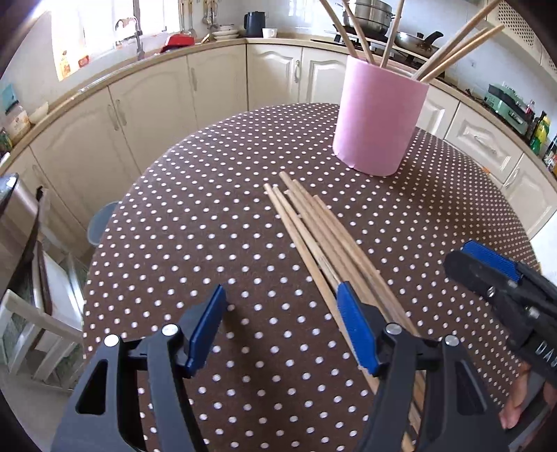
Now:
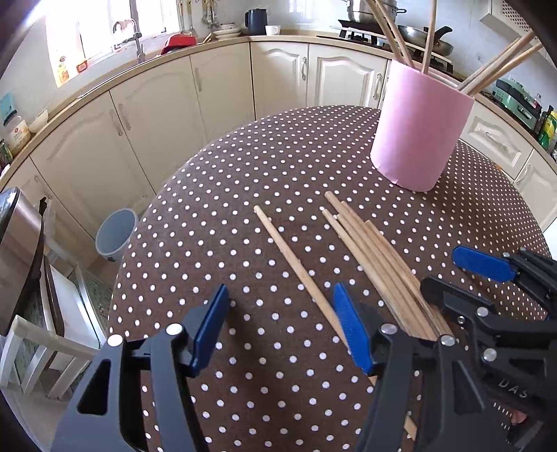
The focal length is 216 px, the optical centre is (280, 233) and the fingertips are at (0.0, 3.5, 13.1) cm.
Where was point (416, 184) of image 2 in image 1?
[373, 168]
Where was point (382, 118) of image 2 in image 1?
[340, 108]
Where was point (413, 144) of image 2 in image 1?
[367, 130]
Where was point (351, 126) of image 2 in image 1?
[328, 123]
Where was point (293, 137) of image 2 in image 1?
[270, 132]
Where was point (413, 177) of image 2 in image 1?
[371, 162]
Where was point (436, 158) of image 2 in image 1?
[392, 144]
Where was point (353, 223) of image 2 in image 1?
[300, 197]
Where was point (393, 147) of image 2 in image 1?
[349, 134]
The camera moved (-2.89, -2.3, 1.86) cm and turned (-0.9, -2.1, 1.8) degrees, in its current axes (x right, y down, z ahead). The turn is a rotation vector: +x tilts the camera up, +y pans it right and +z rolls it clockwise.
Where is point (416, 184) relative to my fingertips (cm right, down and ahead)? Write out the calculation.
Match in image 1: (373, 168)
Lens distortion: too large to triangulate
Depth by eye: about 16.8 cm
Right of the camera: about 12.6 cm
Down from the camera: about -4.6 cm
From the fingertips = (right, down, depth) - fingertips = (12.6, -4.6, 16.8) - (0.0, 3.5, 13.1) = (12.6, -8.1, 3.7) cm
Would the fingertips close on that exact spot? no
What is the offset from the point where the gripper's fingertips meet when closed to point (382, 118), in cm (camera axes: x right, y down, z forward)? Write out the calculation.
Match in image 1: (340, 108)
Lens distortion: too large to triangulate
Depth by eye: about 16.0 cm
Right of the camera: about 9.3 cm
Down from the camera: about -10.5 cm
From the fingertips = (right, down, depth) - fingertips = (9.3, -10.5, 16.0) - (0.0, 3.5, 13.1) = (9.3, -14.0, 2.9) cm
Would the fingertips close on that exact spot? no
